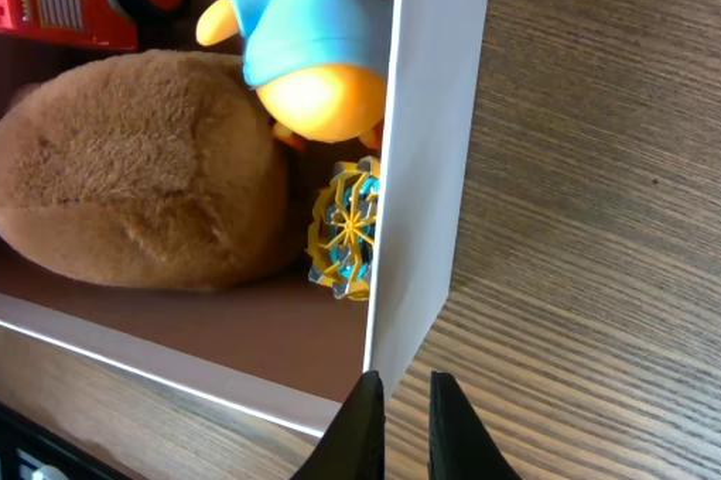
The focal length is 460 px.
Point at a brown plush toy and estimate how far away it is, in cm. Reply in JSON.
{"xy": [133, 178], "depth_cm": 13.5}
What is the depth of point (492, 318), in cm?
19.0
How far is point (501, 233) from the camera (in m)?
0.180
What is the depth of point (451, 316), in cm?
19.6
